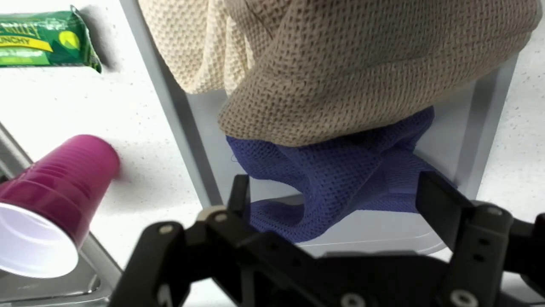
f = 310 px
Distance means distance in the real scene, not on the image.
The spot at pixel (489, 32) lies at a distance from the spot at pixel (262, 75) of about one hundred forty millimetres.
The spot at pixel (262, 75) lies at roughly one hundred eighty-four millimetres from the camera.
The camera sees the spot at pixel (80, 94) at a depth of three hundred three millimetres.
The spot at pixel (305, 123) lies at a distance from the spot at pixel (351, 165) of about forty-eight millimetres.
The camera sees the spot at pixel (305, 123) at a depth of one hundred ninety-four millimetres.
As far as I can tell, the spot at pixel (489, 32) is one hundred eighty-nine millimetres from the camera.
